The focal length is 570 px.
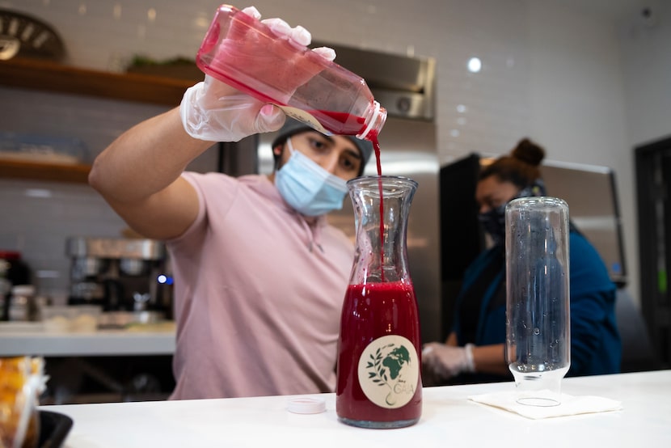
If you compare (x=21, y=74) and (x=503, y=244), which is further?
(x=21, y=74)

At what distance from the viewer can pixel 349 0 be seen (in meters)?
2.97

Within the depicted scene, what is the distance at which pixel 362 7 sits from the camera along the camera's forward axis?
3.00 metres

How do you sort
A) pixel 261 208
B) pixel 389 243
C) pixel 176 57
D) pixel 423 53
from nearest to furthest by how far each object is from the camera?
pixel 389 243 < pixel 261 208 < pixel 176 57 < pixel 423 53

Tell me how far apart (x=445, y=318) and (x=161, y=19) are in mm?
1900

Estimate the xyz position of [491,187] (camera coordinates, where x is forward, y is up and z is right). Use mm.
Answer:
(1951, 125, 533)

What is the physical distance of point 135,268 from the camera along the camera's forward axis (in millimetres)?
2201

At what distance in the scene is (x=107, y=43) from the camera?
254 centimetres

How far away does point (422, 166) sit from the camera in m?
2.27

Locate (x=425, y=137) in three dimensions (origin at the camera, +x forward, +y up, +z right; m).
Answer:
(2.28, 0.35, 0.36)

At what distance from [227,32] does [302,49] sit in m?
0.09

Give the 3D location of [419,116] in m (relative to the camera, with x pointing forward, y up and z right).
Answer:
(2.29, 0.43, 0.34)

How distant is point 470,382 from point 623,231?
2.22 meters

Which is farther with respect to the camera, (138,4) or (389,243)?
(138,4)

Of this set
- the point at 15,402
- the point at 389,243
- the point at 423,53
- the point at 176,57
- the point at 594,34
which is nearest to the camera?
the point at 15,402

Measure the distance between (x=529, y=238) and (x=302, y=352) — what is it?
56 centimetres

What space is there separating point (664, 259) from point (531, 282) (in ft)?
10.8

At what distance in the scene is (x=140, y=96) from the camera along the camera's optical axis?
8.13 feet

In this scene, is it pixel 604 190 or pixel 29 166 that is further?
pixel 604 190

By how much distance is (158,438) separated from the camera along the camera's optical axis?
0.56 m

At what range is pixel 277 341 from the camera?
44.8 inches

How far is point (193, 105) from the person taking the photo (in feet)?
2.33

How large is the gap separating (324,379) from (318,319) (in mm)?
123
